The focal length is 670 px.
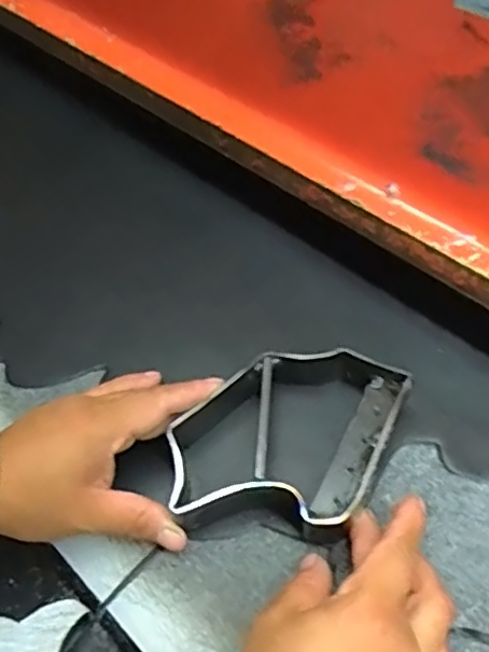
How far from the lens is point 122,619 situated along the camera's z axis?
35.0cm

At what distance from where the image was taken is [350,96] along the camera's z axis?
0.410m

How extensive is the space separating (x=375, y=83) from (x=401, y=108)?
0.070ft

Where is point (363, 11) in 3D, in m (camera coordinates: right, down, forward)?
(0.064, -0.169, 0.367)

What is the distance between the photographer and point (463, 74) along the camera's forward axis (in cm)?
34.4

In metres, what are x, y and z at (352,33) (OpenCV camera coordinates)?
(0.060, -0.163, 0.381)

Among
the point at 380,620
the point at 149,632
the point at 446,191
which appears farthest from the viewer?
the point at 446,191

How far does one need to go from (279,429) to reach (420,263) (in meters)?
0.134

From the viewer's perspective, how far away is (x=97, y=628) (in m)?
0.380

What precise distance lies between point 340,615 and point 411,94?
27.3cm

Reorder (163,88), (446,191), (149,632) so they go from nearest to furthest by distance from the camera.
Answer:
(149,632)
(446,191)
(163,88)

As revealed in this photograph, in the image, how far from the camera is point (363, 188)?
1.420 feet

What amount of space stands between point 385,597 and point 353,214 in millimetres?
239

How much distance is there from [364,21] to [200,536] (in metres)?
0.298

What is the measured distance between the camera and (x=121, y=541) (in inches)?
14.52

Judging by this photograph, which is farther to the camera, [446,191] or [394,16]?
[446,191]

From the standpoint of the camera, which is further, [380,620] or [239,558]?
[239,558]

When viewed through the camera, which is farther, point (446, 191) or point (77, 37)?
point (77, 37)

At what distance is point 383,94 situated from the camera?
389 mm

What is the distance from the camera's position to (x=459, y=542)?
368mm

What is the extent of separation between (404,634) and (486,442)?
0.500 feet

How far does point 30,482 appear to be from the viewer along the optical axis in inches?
13.49

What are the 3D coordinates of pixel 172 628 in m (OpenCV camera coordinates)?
(-0.038, 0.159, 0.346)
